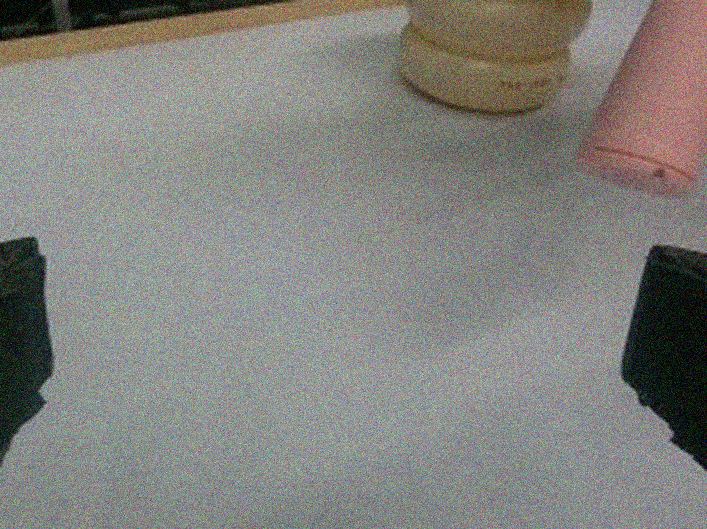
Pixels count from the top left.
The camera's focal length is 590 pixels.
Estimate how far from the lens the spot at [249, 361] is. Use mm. Around 198 millimeters.
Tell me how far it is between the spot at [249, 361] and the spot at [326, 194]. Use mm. Around 103 millimeters.
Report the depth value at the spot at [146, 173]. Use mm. Around 272 millimeters.
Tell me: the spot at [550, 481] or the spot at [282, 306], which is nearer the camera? The spot at [550, 481].
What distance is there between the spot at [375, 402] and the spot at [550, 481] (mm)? Around 54 millimeters.
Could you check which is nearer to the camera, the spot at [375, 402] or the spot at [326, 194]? The spot at [375, 402].
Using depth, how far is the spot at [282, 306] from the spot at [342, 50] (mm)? Around 249 millimeters.
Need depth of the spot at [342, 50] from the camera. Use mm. Around 405 millimeters.
